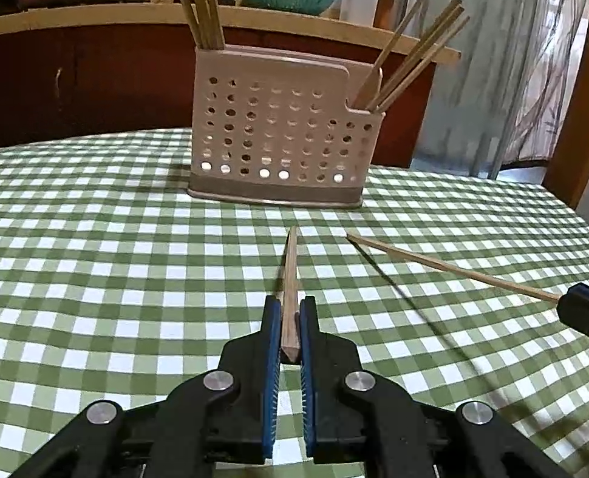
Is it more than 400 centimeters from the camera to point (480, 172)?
No
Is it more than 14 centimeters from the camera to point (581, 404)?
Yes
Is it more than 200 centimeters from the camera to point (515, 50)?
No
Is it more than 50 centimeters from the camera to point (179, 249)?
No
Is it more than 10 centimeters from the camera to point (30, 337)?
Yes
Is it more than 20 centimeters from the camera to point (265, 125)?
Yes
